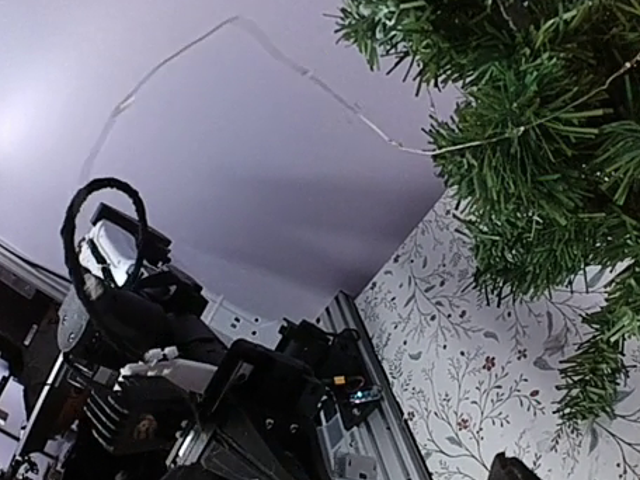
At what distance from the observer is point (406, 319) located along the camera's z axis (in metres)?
0.708

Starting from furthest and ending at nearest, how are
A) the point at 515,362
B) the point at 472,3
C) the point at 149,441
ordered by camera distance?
the point at 515,362
the point at 149,441
the point at 472,3

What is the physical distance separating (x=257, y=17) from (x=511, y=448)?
70.1 centimetres

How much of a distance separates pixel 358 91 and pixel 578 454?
2.095 ft

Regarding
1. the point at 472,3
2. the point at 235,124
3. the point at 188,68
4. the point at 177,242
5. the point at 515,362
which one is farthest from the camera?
the point at 177,242

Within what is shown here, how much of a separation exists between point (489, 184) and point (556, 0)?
0.333 feet

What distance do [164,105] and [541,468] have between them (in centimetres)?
72.9

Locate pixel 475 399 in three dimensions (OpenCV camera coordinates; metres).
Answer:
(0.177, 0.183, 0.508)

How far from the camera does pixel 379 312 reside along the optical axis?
77.9cm

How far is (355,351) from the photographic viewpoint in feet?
2.468

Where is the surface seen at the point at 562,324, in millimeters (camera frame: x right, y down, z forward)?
(259, 91, 463)

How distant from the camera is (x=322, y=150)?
0.815m

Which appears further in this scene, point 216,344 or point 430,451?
point 430,451

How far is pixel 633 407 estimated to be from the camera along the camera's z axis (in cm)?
34.1

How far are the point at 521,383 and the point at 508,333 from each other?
0.073 metres

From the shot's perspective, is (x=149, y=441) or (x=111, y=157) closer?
(x=149, y=441)

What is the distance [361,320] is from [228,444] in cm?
59.0

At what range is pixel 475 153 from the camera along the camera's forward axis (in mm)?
154

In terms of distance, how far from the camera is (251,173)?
0.810m

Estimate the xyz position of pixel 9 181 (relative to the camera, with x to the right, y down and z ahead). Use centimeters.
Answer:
(-55.9, -10.5, 73.4)

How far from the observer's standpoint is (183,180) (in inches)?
31.22

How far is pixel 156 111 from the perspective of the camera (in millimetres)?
741

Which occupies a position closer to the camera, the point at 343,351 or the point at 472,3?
the point at 472,3
